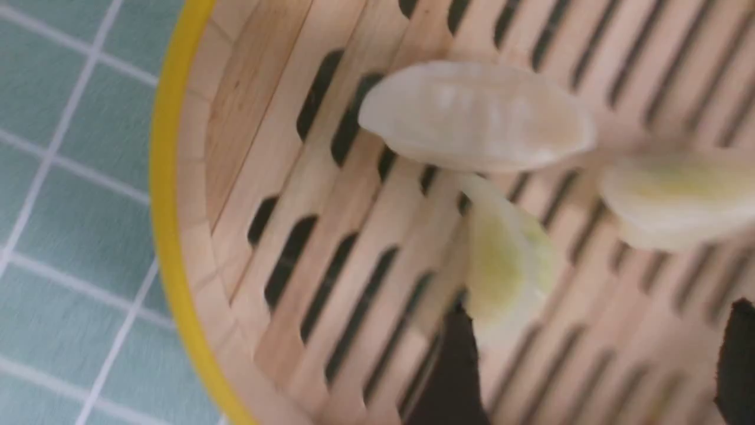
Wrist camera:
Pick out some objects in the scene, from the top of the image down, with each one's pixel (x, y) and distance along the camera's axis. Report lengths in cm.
1. white dumpling: [473, 117], 14.3 cm
2. white dumpling: [679, 201], 15.2 cm
3. round bamboo steamer basket: [299, 255], 16.9 cm
4. white dumpling: [513, 261], 14.7 cm

